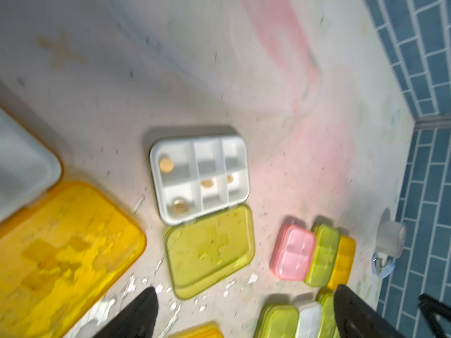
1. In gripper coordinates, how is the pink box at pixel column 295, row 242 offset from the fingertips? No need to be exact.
Move 3 in right, 4 in down and 6 in forward.
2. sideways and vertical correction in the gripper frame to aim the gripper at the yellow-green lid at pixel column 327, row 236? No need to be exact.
Go 5 in right and 5 in down.
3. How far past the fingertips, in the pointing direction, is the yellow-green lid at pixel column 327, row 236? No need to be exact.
7 in ahead.
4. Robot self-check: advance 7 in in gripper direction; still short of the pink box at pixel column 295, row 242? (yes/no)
no
